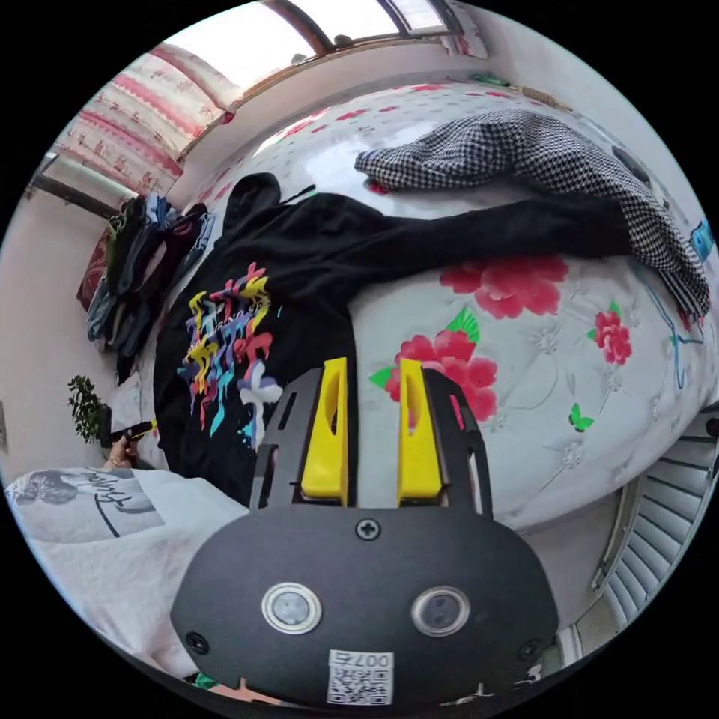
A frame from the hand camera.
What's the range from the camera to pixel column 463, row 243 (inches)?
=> approximately 7.7 inches
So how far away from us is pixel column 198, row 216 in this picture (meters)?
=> approximately 0.531 meters
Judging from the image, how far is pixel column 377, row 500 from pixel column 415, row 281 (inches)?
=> approximately 10.3 inches
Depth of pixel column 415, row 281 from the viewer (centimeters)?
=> approximately 24.5 centimeters
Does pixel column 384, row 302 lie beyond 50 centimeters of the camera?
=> no
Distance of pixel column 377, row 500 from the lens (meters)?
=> approximately 0.203 meters
